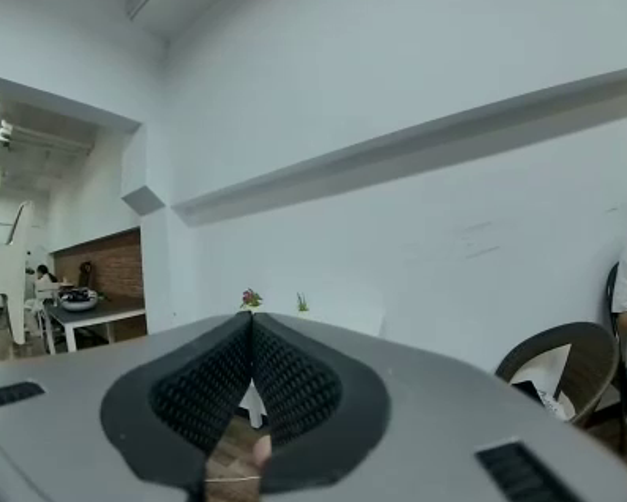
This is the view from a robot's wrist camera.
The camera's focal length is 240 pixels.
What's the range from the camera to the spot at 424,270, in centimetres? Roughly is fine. 107 cm.
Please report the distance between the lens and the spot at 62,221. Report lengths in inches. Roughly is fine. 121 in.
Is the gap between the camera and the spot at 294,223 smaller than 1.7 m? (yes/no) Yes.
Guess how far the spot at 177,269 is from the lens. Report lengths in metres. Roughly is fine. 1.51 m.
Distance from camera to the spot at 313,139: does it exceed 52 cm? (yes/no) Yes.
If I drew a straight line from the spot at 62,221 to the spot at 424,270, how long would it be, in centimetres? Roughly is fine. 573 cm.
